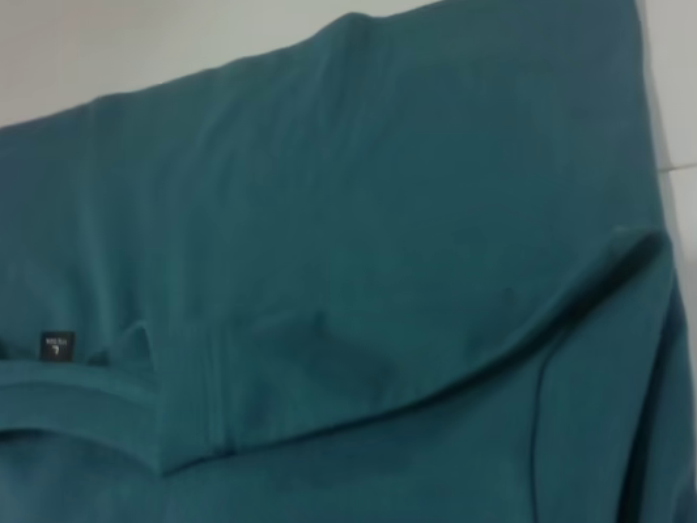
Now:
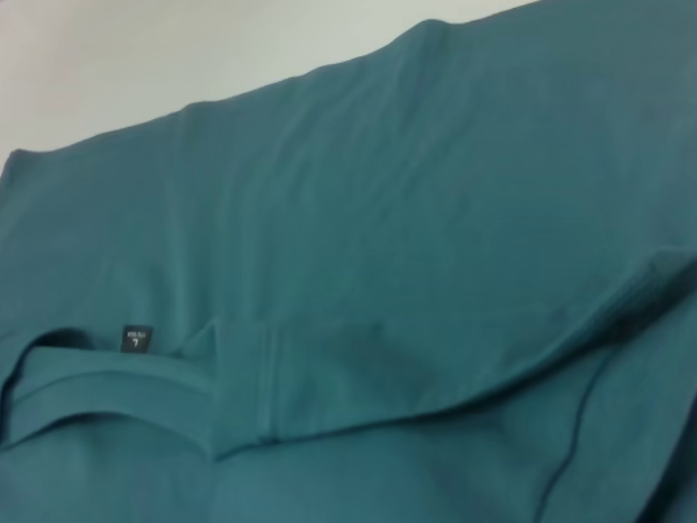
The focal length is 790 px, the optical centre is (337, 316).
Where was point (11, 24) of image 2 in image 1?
out of view
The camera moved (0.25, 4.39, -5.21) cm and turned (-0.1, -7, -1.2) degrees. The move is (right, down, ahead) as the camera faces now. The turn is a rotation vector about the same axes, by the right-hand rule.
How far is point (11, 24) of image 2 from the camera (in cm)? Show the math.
In image 1: out of view, so can't triangulate
Estimated depth ≈ 102.9 cm
